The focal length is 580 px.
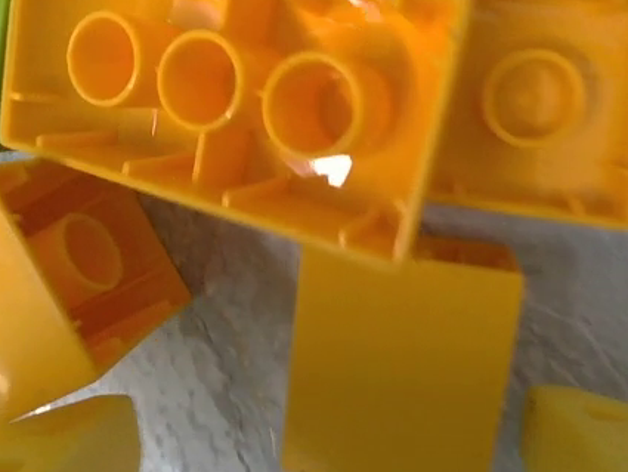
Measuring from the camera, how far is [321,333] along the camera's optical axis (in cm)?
8.6

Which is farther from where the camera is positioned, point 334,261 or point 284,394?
point 284,394

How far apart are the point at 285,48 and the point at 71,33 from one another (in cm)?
3.2

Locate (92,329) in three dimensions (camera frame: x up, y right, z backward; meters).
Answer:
(-0.013, -0.031, -0.082)

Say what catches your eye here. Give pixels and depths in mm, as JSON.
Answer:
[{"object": "orange brick", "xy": [402, 376], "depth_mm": 85}]

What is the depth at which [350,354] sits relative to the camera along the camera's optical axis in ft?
0.281

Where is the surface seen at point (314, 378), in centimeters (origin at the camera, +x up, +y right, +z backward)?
(-2.1, 0.0, -8.8)

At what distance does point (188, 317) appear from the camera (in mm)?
108

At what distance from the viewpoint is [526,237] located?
0.302 ft

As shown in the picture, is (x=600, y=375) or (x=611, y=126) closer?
(x=611, y=126)

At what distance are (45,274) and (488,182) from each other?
61 millimetres

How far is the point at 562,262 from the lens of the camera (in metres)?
0.092

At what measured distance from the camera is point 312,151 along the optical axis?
2.84 inches

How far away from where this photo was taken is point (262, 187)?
0.077 m

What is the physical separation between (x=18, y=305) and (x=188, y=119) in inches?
1.33

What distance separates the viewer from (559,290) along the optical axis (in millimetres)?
93

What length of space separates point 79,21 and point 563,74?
0.224 ft
